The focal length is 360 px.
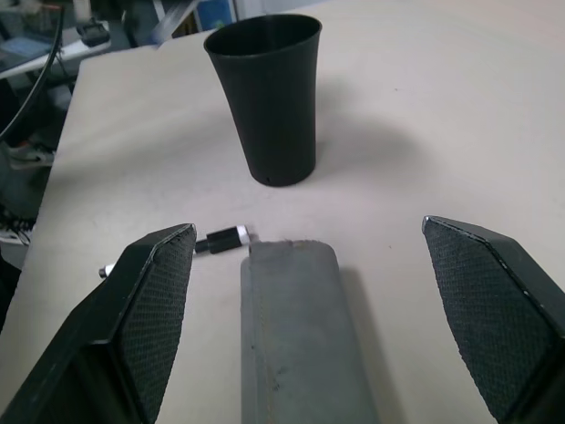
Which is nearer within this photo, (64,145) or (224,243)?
(224,243)

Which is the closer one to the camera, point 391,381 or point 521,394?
point 521,394

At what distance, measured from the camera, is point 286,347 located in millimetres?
167

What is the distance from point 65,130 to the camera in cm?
45.1

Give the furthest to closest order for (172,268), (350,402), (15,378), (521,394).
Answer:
(15,378) > (350,402) > (172,268) > (521,394)

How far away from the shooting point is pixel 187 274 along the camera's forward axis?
9.8 centimetres

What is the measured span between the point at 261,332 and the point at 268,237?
0.317 ft

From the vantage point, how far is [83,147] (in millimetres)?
407

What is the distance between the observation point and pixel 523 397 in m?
0.064

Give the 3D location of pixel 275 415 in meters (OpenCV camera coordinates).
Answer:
(-0.003, 0.084, 0.147)

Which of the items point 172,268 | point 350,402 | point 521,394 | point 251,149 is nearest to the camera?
point 521,394

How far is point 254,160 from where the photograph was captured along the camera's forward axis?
0.951 ft

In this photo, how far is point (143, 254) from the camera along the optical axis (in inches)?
2.90

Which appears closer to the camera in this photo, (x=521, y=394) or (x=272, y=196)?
(x=521, y=394)

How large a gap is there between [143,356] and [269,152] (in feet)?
0.734

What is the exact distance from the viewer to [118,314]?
0.060 m

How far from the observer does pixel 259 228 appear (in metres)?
0.271

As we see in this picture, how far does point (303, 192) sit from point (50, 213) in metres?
0.230

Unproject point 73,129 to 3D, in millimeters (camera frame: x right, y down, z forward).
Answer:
(-266, -105, 448)

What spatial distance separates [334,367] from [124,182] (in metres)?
0.268

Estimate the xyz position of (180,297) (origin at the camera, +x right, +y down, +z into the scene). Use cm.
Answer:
(-2.6, 2.2, 9.0)

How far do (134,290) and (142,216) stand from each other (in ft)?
0.821

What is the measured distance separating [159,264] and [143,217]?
0.786 ft
